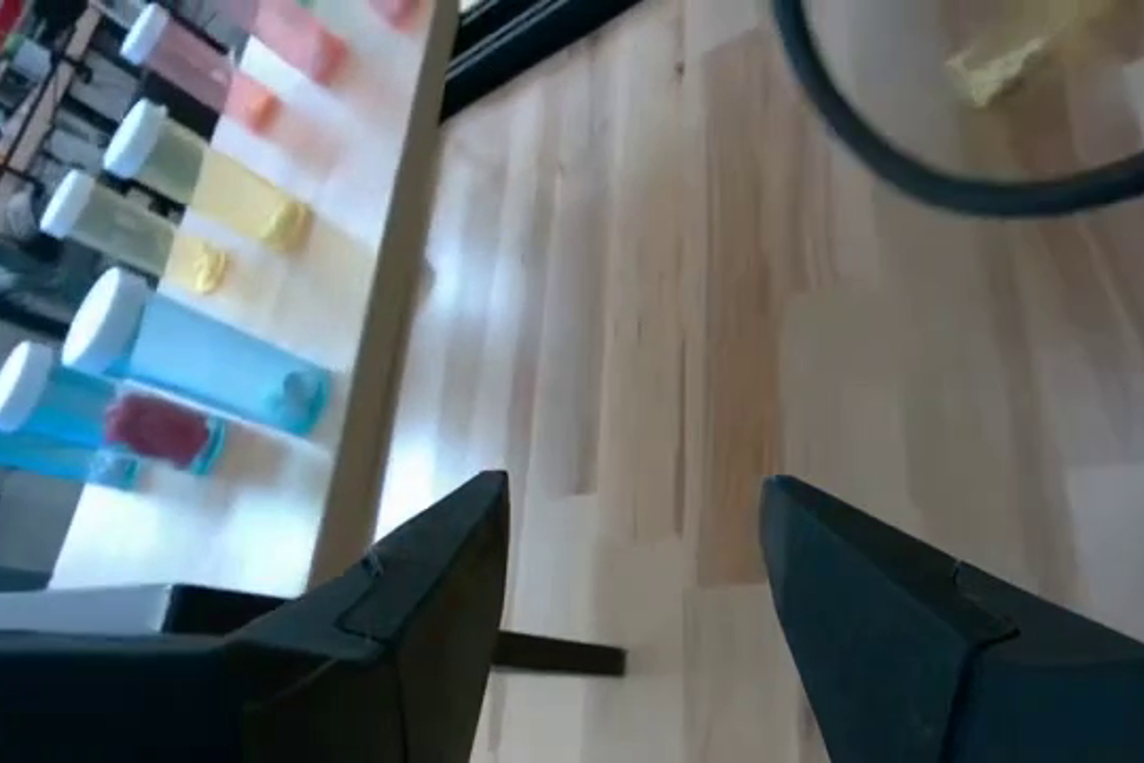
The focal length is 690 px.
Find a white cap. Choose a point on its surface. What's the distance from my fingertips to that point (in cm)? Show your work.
Where the fingertips would meet: pixel (648, 507), depth ≈ 11.0 cm
White cap: pixel (106, 316), depth ≈ 15.8 cm
Ahead = object depth - fingertip depth = 15.8 - 11.0 = 4.8 cm
Right of the fingertips ≈ -12.1 cm
Down from the fingertips ≈ -3.5 cm
Total distance = √(ahead² + right² + down²) = √(4.8² + (-12.1)² + (-3.5)²) = 13.5 cm
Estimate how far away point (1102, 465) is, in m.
0.20
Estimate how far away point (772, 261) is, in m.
0.29
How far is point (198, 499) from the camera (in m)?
0.23
